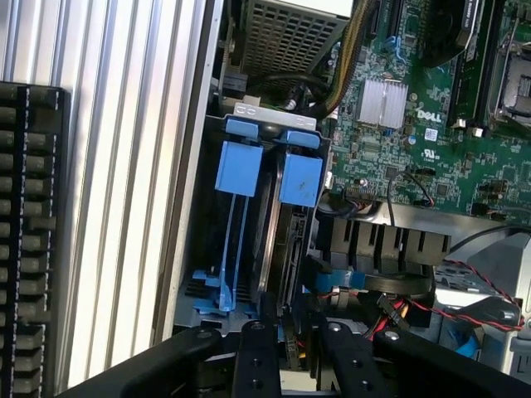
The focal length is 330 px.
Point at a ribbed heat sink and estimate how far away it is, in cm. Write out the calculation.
Position in the image: (382, 104)
Edge pixels: (361, 98), (405, 106)
Size in pixels = √((405 - 361)² + (106 - 98)²) = 45 px
Real size ≈ 4.5 cm
Depth = focal length × real size / size in pixels = 330 × 4.5 / 45 = 33.0 cm
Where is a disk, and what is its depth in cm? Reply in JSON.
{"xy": [299, 178], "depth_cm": 17.5}
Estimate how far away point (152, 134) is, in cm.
32.2
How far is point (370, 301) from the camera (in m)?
0.23
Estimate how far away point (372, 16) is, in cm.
31.0
